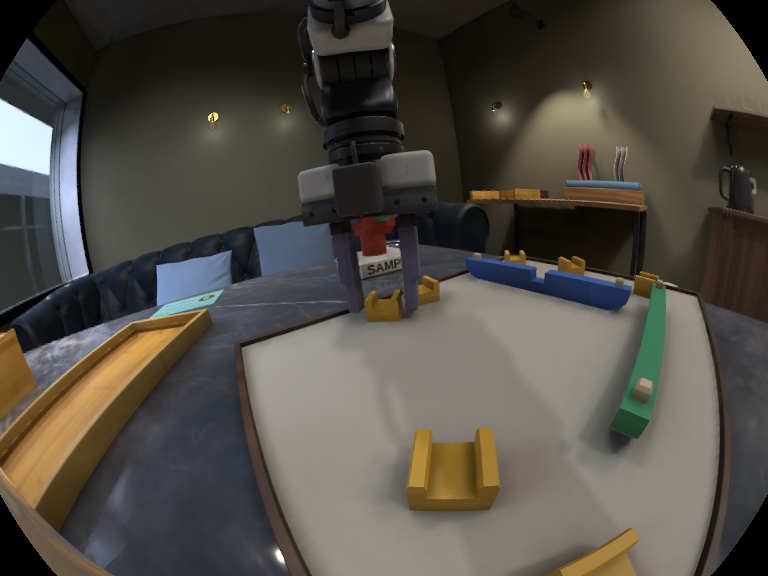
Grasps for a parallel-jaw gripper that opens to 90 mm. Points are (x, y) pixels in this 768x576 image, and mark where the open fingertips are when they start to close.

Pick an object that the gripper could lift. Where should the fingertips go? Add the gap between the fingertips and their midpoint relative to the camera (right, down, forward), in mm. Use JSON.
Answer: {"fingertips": [[383, 475], [518, 473]], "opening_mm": 53, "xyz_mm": [25, 72, 79]}

